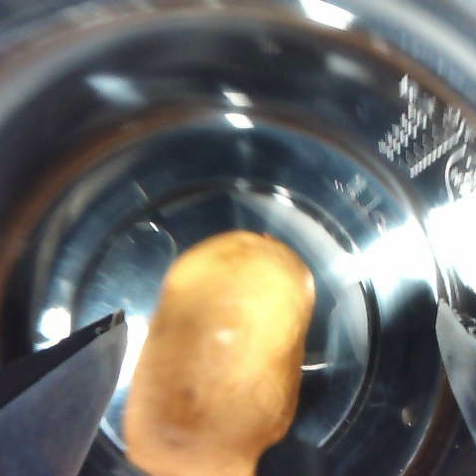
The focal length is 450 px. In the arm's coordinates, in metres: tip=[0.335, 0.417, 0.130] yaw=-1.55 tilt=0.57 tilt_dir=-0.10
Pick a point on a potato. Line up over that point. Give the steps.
Potato: at (221, 347)
Spot straight below the gripper: (283, 323)
Gap right in the picture ≈ -0.019 m
Gap up in the picture ≈ -0.008 m
Picture right, in the arm's axes = (cos(yaw), sin(yaw)) = (cos(-1.55), sin(-1.55)) = (0.021, -1.000)
Picture up, in the arm's axes = (-sin(yaw), cos(yaw)) = (1.000, 0.021)
Move = gap right × picture right + gap up × picture up = -0.019 × (0.021, -1.000) + (-0.008) × (1.000, 0.021) = (-0.008, 0.019) m
Goal = tip + move = (0.335, 0.417) + (-0.008, 0.019) = (0.327, 0.436) m
Length of the move = √((-0.008)² + 0.019²) = 0.021 m
Lined up before the move (within 0.02 m)? 0.021 ≥ 0.02, so no
